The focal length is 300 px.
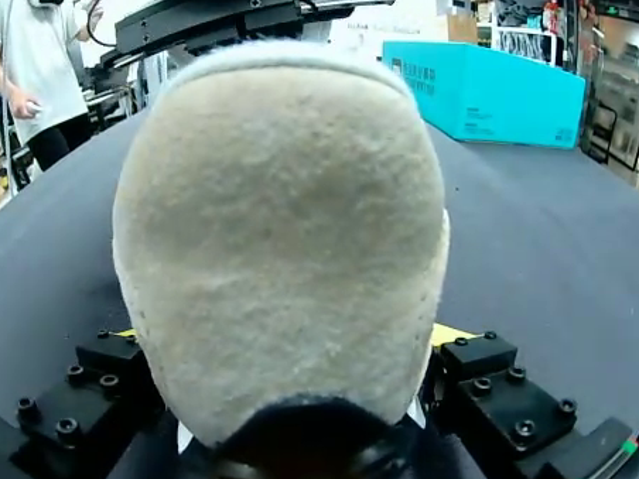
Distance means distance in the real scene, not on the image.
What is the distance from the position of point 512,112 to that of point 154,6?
0.46 m

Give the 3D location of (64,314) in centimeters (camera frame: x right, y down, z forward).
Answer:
(-15.3, 5.1, 12.7)

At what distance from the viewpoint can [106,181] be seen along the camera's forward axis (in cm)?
27.9

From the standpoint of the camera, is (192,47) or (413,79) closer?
(192,47)

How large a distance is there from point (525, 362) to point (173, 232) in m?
0.16

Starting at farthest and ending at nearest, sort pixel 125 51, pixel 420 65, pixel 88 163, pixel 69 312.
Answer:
1. pixel 420 65
2. pixel 88 163
3. pixel 69 312
4. pixel 125 51

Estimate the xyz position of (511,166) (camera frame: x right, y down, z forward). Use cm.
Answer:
(23.9, -8.4, 30.5)

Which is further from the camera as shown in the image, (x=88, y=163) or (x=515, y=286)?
(x=88, y=163)

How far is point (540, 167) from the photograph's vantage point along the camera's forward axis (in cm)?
30.8

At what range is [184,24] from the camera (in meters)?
0.09

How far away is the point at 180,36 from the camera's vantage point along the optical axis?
0.296ft

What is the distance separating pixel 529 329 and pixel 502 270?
0.05m

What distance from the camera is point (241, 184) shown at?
4.7 centimetres

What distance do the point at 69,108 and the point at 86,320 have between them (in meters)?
1.22

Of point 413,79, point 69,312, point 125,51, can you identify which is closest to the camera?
point 125,51

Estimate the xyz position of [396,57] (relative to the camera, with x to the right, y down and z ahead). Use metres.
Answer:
(0.169, -0.375, 0.522)

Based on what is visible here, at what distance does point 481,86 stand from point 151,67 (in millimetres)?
2116

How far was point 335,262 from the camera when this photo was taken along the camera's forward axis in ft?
0.17

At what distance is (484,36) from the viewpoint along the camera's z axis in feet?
9.98

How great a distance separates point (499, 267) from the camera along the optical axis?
6.59 inches

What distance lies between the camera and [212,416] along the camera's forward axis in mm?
55

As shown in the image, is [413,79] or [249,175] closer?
[249,175]
